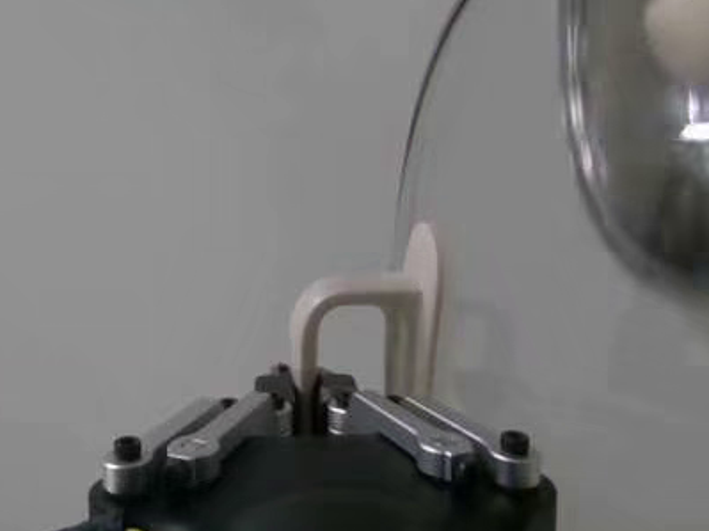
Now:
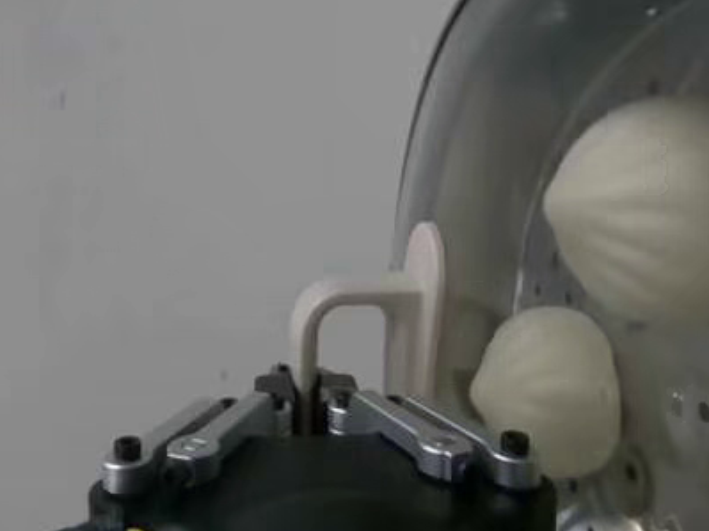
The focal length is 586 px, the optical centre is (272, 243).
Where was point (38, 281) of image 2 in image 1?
[224, 71]
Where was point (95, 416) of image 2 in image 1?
[277, 187]
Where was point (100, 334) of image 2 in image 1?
[279, 114]
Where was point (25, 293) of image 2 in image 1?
[214, 83]
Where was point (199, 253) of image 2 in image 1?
[363, 32]
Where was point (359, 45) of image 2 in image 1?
out of view
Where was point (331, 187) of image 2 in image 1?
out of view
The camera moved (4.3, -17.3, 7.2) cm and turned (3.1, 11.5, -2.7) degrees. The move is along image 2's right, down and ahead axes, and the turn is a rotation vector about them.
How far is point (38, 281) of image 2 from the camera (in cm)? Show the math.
Same point in image 1: (224, 71)
Lens distortion: small
With the camera's turn undone = (224, 71) rotated by (-3.1, -11.5, 2.7) degrees = (111, 95)
Disparity in y = 95 − 281 = -186 px
Pixels from centre = 95 − 243 = -148 px
Depth = (focal length × move down − pixels from centre × move ahead) / disparity = (586 × (-17.3) − (-148) × 7.2) / (-186) = (-10137.8 − (-1065.6)) / (-186) = -9072.2 / (-186) = 48.8 cm
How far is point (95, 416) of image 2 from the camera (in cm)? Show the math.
Same point in image 1: (277, 187)
Lens distortion: small
With the camera's turn undone = (277, 187) rotated by (-3.1, -11.5, 2.7) degrees = (160, 216)
Disparity in y = 216 − 416 = -200 px
Pixels from centre = 216 − 243 = -27 px
Depth = (focal length × move down − pixels from centre × move ahead) / disparity = (586 × (-17.3) − (-27) × 7.2) / (-200) = (-10137.8 − (-194.4)) / (-200) = -9943.4 / (-200) = 49.7 cm
